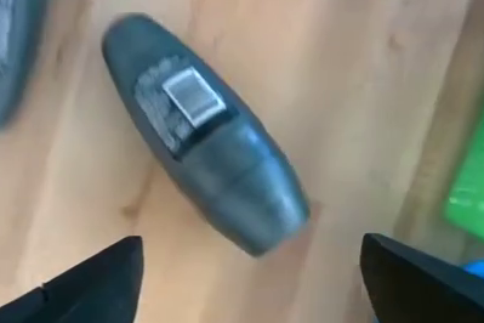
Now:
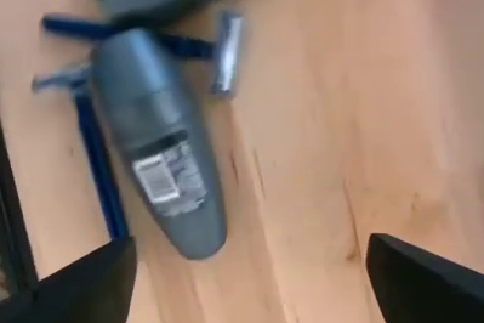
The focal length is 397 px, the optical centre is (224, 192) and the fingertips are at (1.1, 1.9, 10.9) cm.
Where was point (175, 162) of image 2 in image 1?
out of view
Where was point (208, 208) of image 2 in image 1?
[1, 80]
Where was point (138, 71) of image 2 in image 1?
out of view
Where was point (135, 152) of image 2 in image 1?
out of view
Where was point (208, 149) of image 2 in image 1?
[37, 20]
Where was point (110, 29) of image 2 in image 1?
out of view
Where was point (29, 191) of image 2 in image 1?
out of view
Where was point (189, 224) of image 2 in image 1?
out of view
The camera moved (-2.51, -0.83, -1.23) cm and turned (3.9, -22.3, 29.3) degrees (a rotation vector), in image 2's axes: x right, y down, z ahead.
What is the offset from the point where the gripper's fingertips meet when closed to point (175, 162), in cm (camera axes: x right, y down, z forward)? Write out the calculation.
Match in image 1: out of view, so can't triangulate
Estimated depth ≈ 18.3 cm
Right of the camera = (x - centre x) * depth / focal length = (175 - 224) * 18.3 / 397 = -2.3 cm
Down from the camera = (y - centre y) * depth / focal length = (162 - 192) * 18.3 / 397 = -1.4 cm
From the fingertips = (right, down, depth) - fingertips = (-2.3, -1.4, 18.3) - (1.1, 1.9, 10.9) = (-3.4, -3.3, 7.4) cm
Between the fingers? no
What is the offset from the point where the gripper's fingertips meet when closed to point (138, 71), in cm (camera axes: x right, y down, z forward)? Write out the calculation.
Match in image 1: out of view, so can't triangulate
Estimated depth ≈ 17.7 cm
Right of the camera = (x - centre x) * depth / focal length = (138 - 224) * 17.7 / 397 = -3.8 cm
Down from the camera = (y - centre y) * depth / focal length = (71 - 192) * 17.7 / 397 = -5.4 cm
From the fingertips = (right, down, depth) - fingertips = (-3.8, -5.4, 17.7) - (1.1, 1.9, 10.9) = (-4.9, -7.3, 6.8) cm
Between the fingers? no
